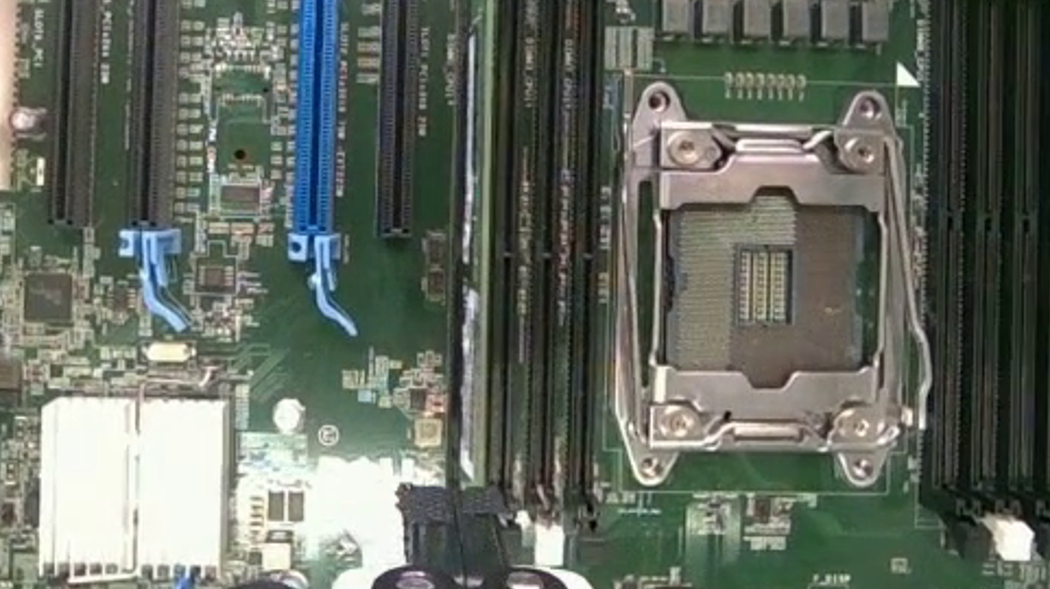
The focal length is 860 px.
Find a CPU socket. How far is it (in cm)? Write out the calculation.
Pixel: (767, 317)
Edges: (771, 125), (771, 450)
Apparent size = 450 − 125 = 325 px
Physical size ≈ 8.3 cm
Distance = focal length × physical size / apparent size = 860 × 8.3 / 325 = 22.0 cm
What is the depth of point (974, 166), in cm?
22.2
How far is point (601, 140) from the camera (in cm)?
22.3
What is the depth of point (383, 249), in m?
0.221
